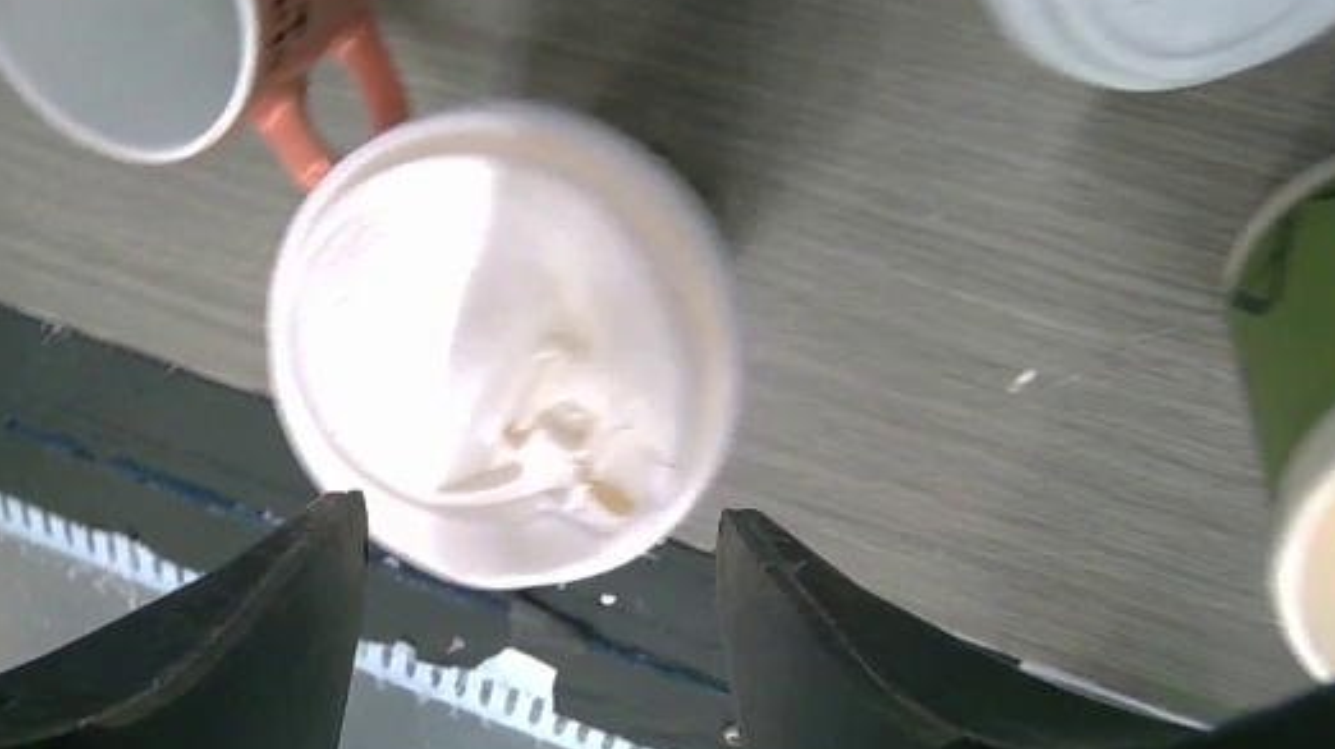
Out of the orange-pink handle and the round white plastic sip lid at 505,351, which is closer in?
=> the round white plastic sip lid
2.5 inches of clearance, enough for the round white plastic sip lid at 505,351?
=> no
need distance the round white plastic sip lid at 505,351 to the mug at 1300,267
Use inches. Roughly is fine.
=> 6 inches
